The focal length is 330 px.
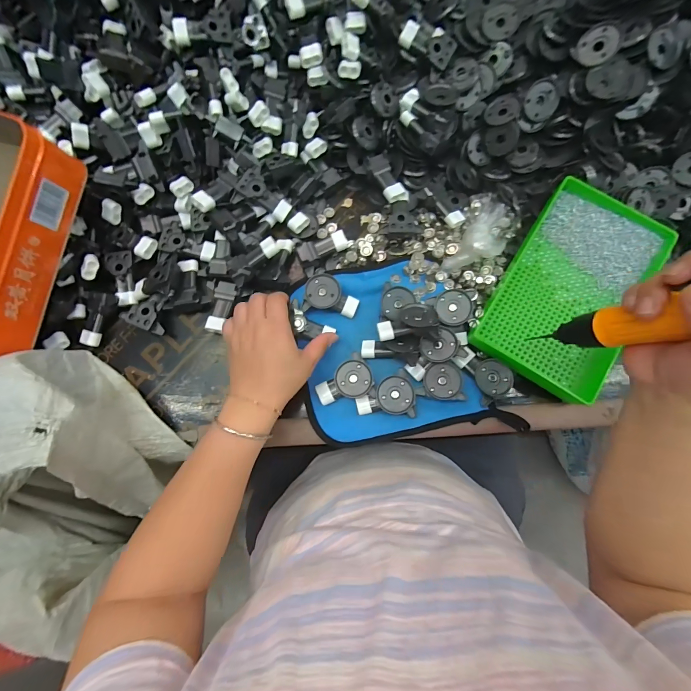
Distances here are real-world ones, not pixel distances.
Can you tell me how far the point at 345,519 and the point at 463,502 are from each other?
0.425ft

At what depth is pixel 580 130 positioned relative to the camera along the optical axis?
0.407 metres

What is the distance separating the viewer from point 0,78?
1.336 ft

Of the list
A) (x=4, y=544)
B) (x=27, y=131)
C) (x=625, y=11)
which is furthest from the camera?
(x=4, y=544)

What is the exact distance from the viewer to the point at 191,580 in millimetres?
290

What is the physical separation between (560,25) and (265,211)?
0.412 m

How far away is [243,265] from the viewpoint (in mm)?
381

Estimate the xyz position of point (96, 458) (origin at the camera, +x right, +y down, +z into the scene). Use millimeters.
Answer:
(-262, 119, 343)

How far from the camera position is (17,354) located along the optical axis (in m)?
0.313

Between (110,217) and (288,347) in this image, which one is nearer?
(288,347)

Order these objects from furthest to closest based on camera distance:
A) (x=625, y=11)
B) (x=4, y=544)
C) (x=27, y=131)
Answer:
(x=4, y=544) > (x=625, y=11) > (x=27, y=131)

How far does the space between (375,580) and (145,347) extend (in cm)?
36.0

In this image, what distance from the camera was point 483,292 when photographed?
1.354 feet

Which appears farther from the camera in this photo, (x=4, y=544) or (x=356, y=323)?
(x=4, y=544)

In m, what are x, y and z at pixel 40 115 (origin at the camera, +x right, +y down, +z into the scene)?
(-0.383, -0.289, 0.410)

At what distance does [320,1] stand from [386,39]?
0.085 meters

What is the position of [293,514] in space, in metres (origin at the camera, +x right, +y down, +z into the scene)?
(-0.061, 0.199, 0.382)

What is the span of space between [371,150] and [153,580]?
50.7 cm

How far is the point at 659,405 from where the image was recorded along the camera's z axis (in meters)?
0.236

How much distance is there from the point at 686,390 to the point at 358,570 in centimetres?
26.2

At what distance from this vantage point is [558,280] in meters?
0.405

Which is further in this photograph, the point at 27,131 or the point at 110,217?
the point at 110,217

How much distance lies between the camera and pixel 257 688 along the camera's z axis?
18.4 centimetres
